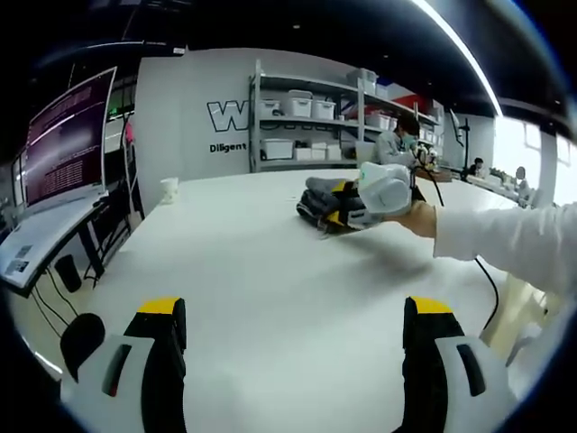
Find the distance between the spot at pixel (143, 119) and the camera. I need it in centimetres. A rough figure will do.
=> 170 cm.
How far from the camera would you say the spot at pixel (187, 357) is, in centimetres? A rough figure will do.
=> 13 cm.
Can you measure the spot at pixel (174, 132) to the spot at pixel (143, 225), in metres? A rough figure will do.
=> 2.28 m.
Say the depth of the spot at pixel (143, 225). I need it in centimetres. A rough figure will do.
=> 41 cm.
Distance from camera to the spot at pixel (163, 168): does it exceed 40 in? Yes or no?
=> Yes.
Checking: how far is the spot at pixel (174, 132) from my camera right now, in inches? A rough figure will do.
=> 79 in.
